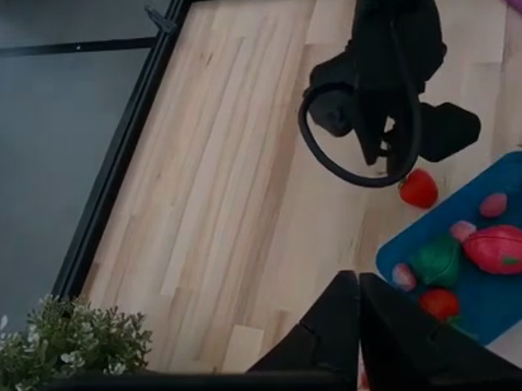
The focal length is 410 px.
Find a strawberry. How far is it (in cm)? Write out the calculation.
Position in the image: (416, 189)
Opposite edges: (410, 204), (429, 175)
Apparent size = √((429 − 410)² + (204 − 175)²) = 35 px
Physical size ≈ 3.8 cm
Distance from the camera = focal length × physical size / apparent size = 410 × 3.8 / 35 = 44.5 cm
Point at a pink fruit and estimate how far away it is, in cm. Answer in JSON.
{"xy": [496, 204], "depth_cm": 43.2}
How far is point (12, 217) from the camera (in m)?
2.140
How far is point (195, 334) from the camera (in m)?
0.501
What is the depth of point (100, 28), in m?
2.523
